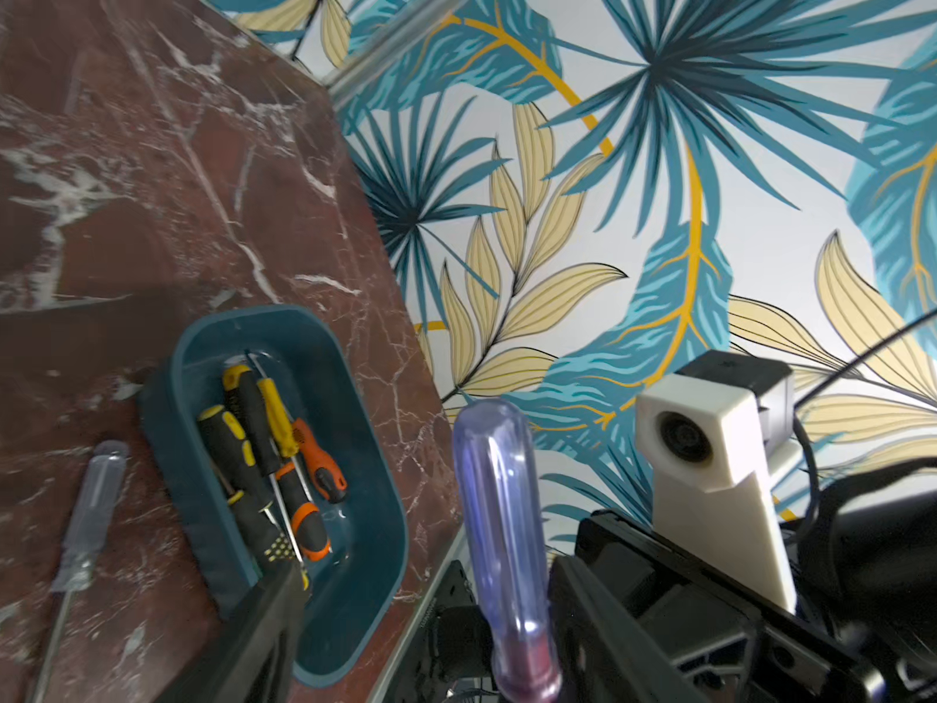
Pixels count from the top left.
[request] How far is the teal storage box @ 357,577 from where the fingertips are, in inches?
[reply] 12.0
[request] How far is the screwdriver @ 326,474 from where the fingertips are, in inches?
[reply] 11.4
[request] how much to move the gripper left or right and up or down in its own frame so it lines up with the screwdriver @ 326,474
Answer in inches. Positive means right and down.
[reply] [-3.6, 6.8]
